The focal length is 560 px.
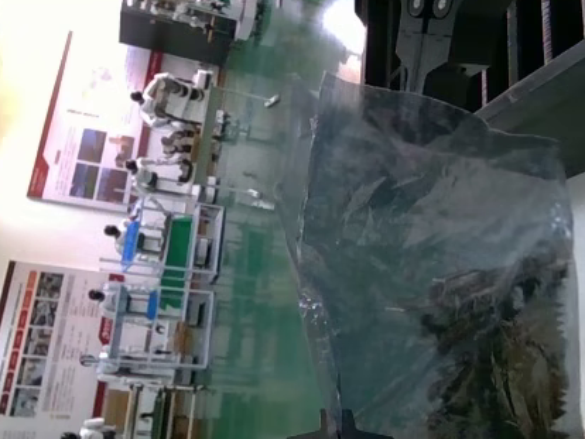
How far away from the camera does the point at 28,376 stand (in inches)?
270.15

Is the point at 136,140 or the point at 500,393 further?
the point at 136,140

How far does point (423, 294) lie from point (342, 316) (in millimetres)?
36

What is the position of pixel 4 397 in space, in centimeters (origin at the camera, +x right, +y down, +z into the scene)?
(-345.0, 213.9, 672.9)

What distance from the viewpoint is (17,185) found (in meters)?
7.599

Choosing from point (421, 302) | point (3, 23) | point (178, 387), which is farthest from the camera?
point (3, 23)

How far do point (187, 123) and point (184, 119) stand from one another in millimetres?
58

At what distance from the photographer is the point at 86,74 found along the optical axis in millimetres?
8230

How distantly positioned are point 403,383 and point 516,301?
0.065 m

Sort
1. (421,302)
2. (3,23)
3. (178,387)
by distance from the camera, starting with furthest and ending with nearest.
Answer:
(3,23) → (178,387) → (421,302)

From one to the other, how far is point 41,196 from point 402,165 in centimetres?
816.7

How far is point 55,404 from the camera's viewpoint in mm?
6846

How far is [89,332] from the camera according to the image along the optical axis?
715.8cm

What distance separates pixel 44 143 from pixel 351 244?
332.14 inches

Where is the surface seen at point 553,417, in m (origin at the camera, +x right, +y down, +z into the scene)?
(0.109, 0.083, 0.225)

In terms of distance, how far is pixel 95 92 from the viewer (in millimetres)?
8191

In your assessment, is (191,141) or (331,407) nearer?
(331,407)

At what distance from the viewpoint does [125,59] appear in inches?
330.46

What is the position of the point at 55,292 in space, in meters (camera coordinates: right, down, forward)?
(-3.042, 0.947, 7.230)

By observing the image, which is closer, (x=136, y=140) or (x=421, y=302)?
(x=421, y=302)

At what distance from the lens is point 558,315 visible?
23.4 cm

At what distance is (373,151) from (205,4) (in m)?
7.071

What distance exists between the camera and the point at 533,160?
0.254m
